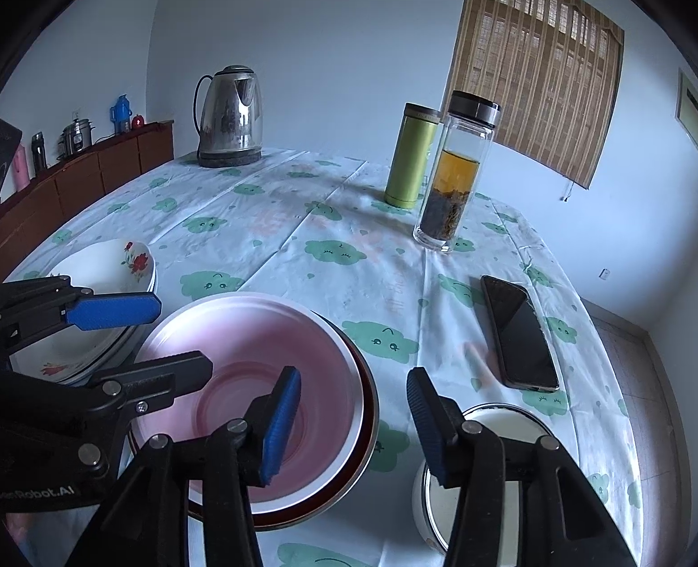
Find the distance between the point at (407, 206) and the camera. 46.5 centimetres
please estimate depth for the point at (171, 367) 8.6 centimetres
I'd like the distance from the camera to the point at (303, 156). 65.1 centimetres
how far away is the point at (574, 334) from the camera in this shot 27.6 centimetres
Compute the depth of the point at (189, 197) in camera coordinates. 40.0 centimetres
